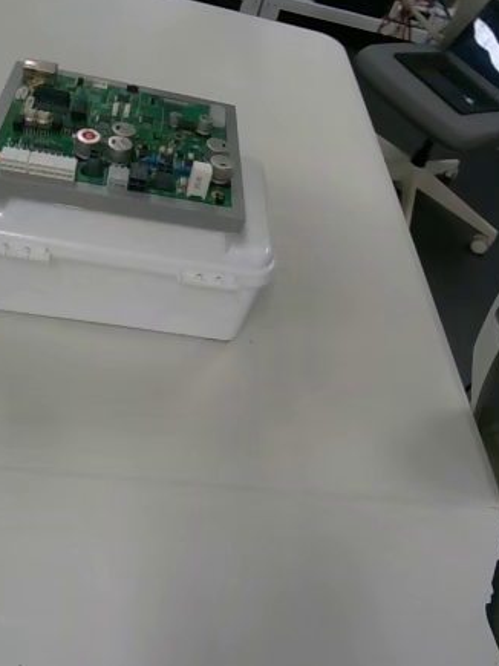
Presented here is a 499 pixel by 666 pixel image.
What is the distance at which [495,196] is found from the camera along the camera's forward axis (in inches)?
96.72

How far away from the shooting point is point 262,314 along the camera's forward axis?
0.601 m

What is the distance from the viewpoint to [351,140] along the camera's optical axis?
0.891m

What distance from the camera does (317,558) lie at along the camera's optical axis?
459 mm

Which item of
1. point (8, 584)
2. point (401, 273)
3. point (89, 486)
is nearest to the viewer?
point (8, 584)

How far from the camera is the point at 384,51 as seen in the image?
70.91 inches

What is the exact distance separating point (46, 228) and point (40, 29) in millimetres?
577

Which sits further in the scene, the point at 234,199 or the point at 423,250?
the point at 423,250

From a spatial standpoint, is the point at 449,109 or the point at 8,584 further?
the point at 449,109

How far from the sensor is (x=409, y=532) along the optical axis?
0.495m

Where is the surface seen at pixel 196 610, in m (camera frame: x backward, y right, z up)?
(-0.412, -0.035, -0.183)

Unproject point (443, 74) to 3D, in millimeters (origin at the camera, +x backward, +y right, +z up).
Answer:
(-1799, 601, 803)

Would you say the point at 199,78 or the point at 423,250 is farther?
the point at 423,250

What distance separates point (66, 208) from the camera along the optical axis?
0.428 metres

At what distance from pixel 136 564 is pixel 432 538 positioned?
0.236 meters

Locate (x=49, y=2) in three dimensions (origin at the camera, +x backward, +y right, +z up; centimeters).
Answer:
(-91.0, -31.9, 52.9)

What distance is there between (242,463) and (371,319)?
23.7 cm

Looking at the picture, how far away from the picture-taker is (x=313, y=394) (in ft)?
1.821

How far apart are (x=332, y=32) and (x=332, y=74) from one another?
2269 mm

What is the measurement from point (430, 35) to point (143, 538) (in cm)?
292.9

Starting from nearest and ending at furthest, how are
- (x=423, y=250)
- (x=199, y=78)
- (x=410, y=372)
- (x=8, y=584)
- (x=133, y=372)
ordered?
(x=8, y=584) → (x=133, y=372) → (x=410, y=372) → (x=199, y=78) → (x=423, y=250)

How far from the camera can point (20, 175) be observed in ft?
1.323

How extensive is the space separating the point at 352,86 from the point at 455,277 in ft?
3.755
